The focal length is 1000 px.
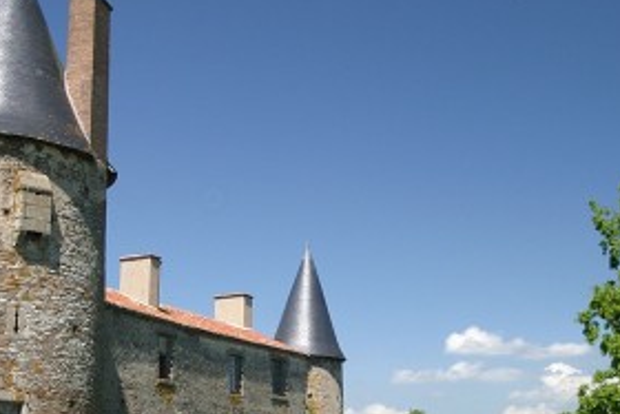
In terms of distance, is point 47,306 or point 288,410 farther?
point 288,410

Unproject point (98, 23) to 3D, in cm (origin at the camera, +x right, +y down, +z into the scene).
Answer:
(-486, -421, 2332)

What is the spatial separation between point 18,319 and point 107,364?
5.39 meters

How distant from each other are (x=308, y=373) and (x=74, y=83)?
52.8 feet

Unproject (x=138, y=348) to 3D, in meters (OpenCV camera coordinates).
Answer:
(-4.51, 3.73, 26.22)

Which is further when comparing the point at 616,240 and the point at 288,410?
the point at 288,410

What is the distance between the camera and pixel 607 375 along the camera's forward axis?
19.6 m

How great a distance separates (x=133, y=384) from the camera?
85.1 ft

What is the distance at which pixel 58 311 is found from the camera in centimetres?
2027

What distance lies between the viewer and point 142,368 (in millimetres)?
26364

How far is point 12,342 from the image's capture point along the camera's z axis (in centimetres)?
1963

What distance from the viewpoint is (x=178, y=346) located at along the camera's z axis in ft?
92.3

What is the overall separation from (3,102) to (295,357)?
54.2ft

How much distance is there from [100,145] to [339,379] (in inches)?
654

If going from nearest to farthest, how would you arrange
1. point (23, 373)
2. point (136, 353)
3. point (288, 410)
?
point (23, 373)
point (136, 353)
point (288, 410)

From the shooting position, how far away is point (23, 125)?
20421mm

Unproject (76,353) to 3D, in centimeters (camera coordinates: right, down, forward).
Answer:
(-478, 300, 2042)

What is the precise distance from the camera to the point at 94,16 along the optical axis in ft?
75.9

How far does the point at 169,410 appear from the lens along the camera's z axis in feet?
89.4

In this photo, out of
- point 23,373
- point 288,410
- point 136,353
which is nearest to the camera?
point 23,373

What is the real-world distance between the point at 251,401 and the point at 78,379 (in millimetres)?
11731

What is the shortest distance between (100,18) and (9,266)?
22.0 ft

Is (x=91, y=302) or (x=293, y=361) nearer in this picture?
(x=91, y=302)
